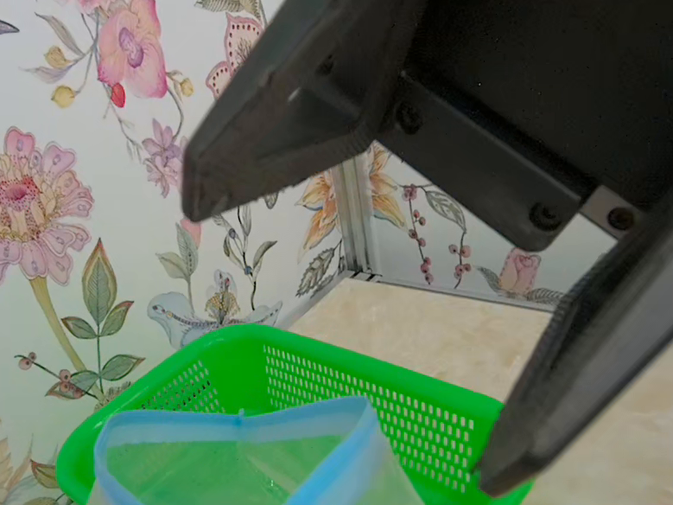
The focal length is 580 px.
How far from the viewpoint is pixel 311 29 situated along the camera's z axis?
0.105 m

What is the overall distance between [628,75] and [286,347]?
1.634 feet

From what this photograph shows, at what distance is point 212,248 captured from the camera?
743 mm

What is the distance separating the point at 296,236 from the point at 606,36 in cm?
76.4

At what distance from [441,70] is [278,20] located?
53 millimetres

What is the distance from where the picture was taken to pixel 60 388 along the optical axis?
57.4 cm

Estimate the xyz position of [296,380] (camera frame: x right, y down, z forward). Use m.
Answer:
(-0.045, 0.127, 0.600)

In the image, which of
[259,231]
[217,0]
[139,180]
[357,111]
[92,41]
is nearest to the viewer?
[357,111]

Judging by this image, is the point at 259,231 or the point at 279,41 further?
the point at 259,231

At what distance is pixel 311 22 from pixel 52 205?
533 millimetres

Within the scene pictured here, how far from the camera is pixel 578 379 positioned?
9.0 cm

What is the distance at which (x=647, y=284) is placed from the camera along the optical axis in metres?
0.089

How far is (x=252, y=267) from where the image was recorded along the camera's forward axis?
80.6 cm

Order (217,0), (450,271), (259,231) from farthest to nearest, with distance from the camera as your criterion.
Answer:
(450,271) → (259,231) → (217,0)

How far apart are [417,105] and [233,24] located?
0.647m

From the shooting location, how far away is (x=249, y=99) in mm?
105

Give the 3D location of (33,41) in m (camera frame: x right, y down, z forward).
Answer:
(-0.285, -0.182, 0.537)

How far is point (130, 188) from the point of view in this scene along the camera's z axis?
634mm

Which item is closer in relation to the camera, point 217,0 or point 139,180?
point 139,180

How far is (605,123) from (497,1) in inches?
1.24

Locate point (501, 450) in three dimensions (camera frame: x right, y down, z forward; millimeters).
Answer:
(26, 31, 97)

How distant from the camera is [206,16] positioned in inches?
27.82

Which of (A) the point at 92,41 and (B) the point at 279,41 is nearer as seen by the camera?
(B) the point at 279,41
